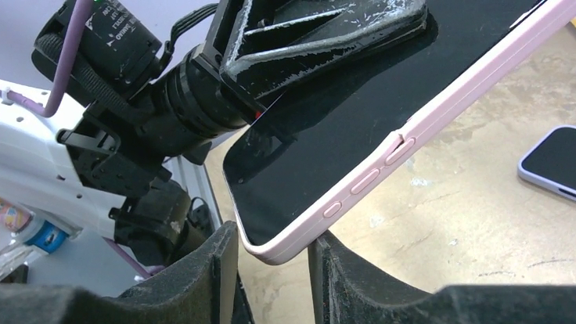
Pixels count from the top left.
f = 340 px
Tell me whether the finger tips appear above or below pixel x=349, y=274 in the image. above
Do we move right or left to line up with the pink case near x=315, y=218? right
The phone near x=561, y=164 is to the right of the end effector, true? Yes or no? yes
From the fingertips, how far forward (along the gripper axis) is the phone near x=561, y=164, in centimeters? 14.2
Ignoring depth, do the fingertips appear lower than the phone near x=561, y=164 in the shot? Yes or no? yes
